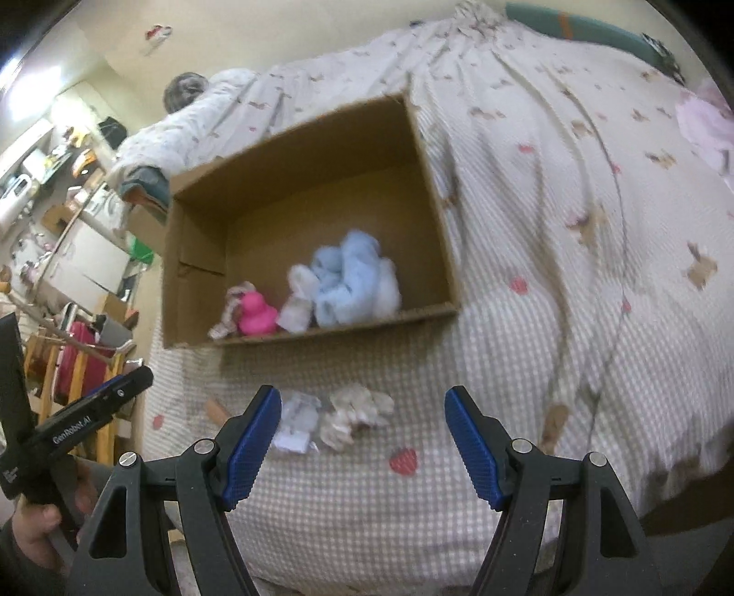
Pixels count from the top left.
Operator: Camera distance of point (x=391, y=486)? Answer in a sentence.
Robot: That's 18.9 cm.
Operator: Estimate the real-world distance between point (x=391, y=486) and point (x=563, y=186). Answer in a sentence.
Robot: That's roughly 34.4 cm.
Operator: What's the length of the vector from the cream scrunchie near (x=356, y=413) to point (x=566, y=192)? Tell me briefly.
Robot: Approximately 30.9 cm.
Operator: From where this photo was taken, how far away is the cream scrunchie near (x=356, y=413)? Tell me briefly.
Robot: Close to 19.6 cm.
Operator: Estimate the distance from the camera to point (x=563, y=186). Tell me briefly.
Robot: Roughly 23.2 cm from the viewpoint.
